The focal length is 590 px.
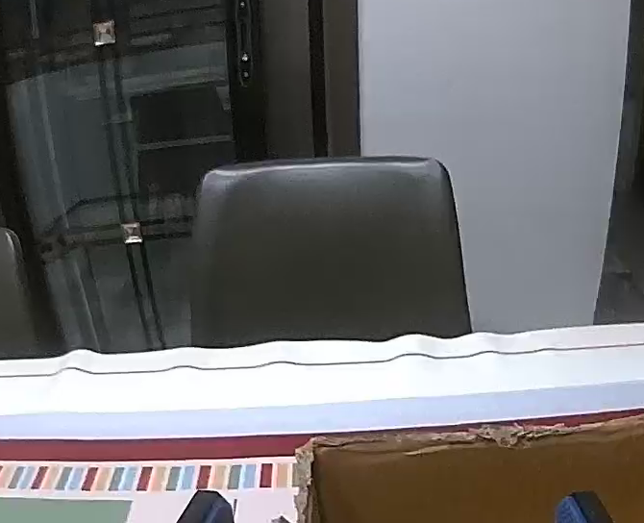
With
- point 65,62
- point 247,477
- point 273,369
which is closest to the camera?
point 247,477

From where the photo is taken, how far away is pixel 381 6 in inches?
44.34

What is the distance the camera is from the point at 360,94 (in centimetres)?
120.2

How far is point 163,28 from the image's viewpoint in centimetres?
126.0

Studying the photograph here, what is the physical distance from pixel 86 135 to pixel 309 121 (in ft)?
1.82

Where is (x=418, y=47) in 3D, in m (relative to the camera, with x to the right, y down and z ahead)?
(0.187, -0.445, 1.156)

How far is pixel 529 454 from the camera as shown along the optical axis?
0.23 m

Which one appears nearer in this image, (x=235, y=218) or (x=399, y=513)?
(x=399, y=513)

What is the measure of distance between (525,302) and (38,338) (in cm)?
110.6

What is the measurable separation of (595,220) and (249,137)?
2.721ft

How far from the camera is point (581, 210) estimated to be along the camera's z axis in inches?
50.67

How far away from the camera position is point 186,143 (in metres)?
1.38

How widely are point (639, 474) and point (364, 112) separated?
1.07m

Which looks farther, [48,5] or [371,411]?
[48,5]

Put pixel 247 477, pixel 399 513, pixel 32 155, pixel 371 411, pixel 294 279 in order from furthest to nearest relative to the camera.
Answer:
1. pixel 32 155
2. pixel 294 279
3. pixel 371 411
4. pixel 247 477
5. pixel 399 513

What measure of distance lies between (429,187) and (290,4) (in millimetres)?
654

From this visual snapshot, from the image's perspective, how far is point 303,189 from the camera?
0.82m

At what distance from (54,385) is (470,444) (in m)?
0.47

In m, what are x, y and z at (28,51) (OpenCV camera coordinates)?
(-0.732, -0.537, 1.277)

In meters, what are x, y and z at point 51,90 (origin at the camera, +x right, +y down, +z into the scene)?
(-0.673, -0.437, 1.322)

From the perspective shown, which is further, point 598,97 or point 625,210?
point 625,210

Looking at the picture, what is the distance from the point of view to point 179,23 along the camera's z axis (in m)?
1.25

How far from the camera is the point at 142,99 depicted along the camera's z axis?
1332mm
